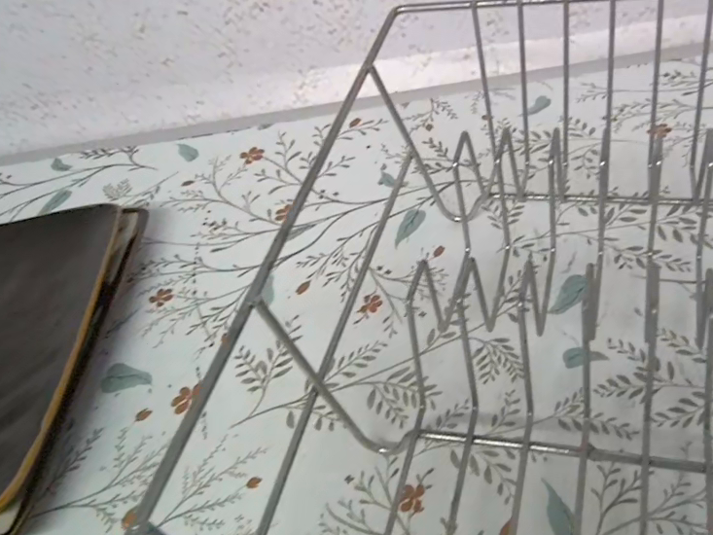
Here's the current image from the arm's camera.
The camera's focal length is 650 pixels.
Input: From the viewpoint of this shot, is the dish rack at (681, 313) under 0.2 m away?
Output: Nope
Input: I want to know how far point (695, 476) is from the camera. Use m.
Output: 0.269
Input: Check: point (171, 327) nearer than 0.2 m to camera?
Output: Nope
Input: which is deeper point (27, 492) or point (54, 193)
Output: point (54, 193)
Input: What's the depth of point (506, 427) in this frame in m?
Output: 0.313
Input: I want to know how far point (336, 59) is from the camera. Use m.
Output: 0.554
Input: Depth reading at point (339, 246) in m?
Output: 0.429
